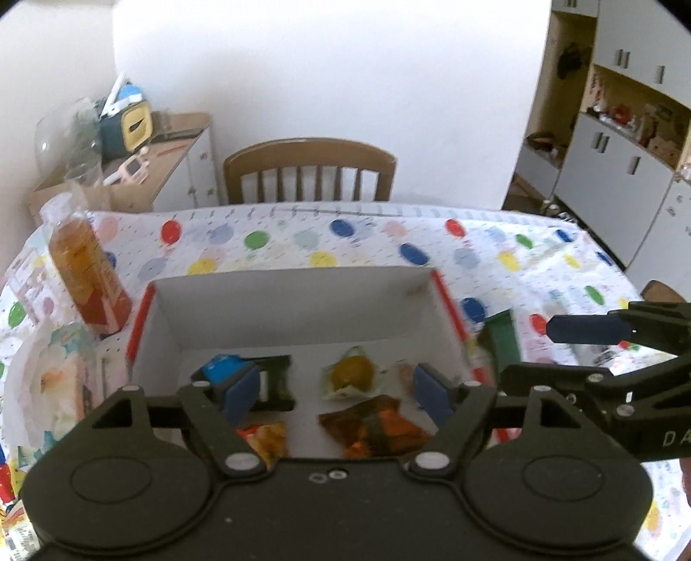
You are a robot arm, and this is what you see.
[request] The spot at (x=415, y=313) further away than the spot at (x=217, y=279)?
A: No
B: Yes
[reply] B
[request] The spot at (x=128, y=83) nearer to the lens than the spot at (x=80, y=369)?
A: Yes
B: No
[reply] B
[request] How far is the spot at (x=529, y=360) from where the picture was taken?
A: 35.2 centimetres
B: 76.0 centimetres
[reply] A
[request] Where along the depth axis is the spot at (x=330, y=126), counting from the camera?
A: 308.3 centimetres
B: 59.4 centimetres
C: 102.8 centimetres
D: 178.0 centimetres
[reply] C
